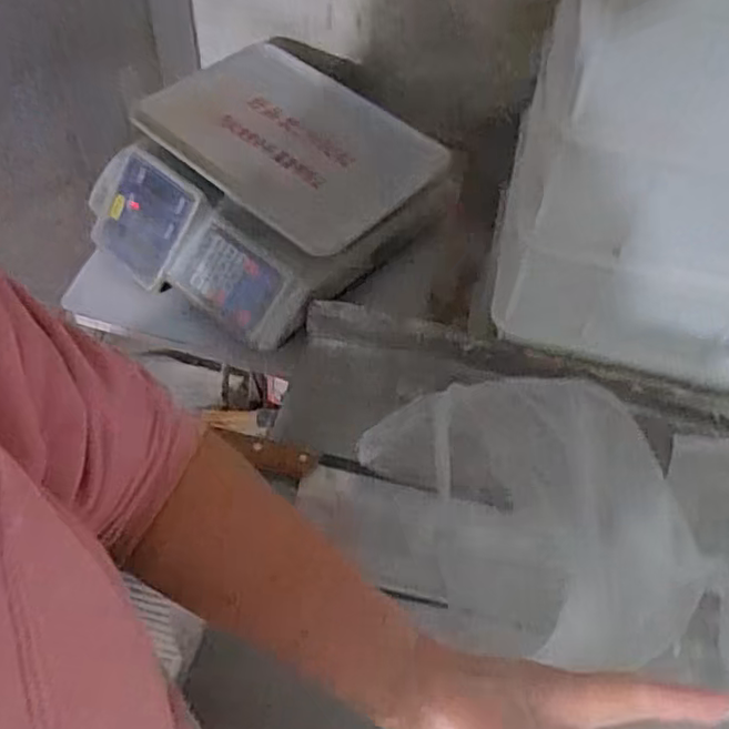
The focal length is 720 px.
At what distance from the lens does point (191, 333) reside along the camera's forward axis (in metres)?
0.824

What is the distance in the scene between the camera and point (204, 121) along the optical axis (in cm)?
83.7

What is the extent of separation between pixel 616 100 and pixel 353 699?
0.440 metres

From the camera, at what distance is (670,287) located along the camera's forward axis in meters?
0.627

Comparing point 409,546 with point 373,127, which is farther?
point 373,127

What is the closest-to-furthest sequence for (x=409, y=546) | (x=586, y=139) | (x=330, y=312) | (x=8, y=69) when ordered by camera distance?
1. (x=586, y=139)
2. (x=409, y=546)
3. (x=330, y=312)
4. (x=8, y=69)

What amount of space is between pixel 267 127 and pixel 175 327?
26.5 centimetres

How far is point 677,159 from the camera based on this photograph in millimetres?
534

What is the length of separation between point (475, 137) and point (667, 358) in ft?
1.550

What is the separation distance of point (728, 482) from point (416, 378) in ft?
1.048

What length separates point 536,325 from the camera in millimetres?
702

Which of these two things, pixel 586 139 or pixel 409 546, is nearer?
pixel 586 139

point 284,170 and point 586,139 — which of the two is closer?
point 586,139

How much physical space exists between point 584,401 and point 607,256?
0.126 metres

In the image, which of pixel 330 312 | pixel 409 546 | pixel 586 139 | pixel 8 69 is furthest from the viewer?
pixel 8 69

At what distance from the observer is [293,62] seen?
90.8 centimetres

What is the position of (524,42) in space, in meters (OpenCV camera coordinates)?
(0.198, -0.399, 0.878)

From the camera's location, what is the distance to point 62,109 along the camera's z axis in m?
1.090

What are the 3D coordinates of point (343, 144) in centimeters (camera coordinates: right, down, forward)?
(-2.5, -25.7, 82.7)

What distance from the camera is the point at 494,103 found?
0.963 metres

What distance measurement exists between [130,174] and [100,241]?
0.087m

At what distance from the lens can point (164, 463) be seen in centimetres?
38.6

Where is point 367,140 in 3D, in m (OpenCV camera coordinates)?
(0.004, -0.261, 0.824)
